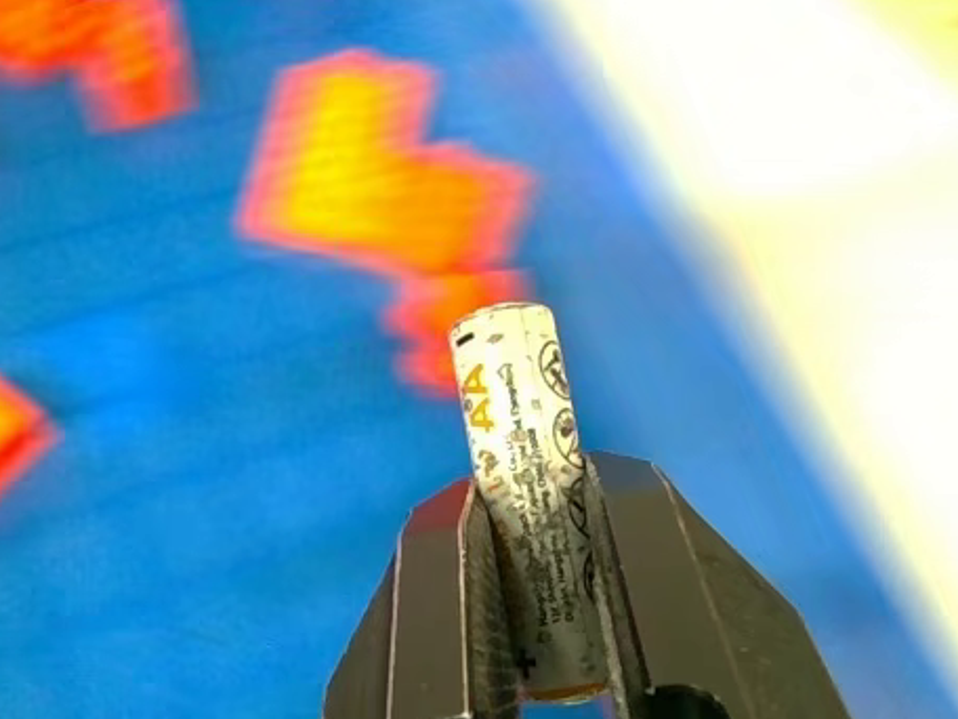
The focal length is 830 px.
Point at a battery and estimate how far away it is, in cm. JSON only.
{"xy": [507, 354], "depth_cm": 10.0}
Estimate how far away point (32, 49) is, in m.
0.24
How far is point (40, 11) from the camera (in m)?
0.24
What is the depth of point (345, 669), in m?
0.07
